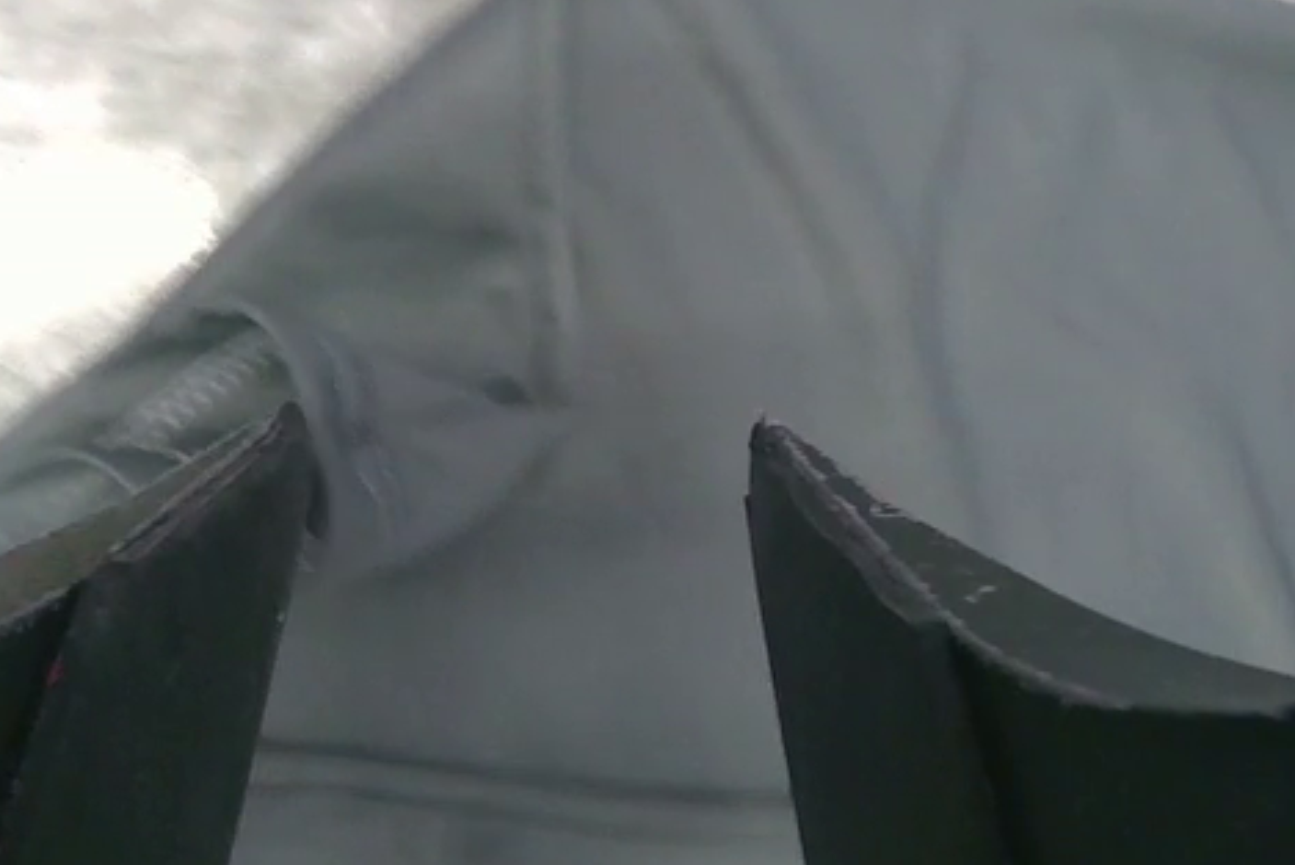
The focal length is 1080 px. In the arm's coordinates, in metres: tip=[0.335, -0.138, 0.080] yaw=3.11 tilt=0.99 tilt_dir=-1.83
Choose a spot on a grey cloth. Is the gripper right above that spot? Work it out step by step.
Grey cloth: at (1078, 244)
Where the gripper would land: (428, 426)
Gap right in the picture ~ 0.156 m
Gap up in the picture ~ 0.044 m
Picture right, in the arm's axes = (cos(yaw), sin(yaw)) = (cos(3.11), sin(3.11)) = (-1.000, 0.032)
Picture up, in the arm's axes = (-sin(yaw), cos(yaw)) = (-0.032, -1.000)
Move = gap right * picture right + gap up * picture up = 0.156 * (-1.000, 0.032) + 0.044 * (-0.032, -1.000) = (-0.157, -0.039) m
Goal = tip + move = (0.335, -0.138) + (-0.157, -0.039) = (0.178, -0.177) m
Length of the move = sqrt((-0.157)**2 + (-0.039)**2) = 0.162 m
Lined up (within 0.02 m)? 0.162 >= 0.02, so no
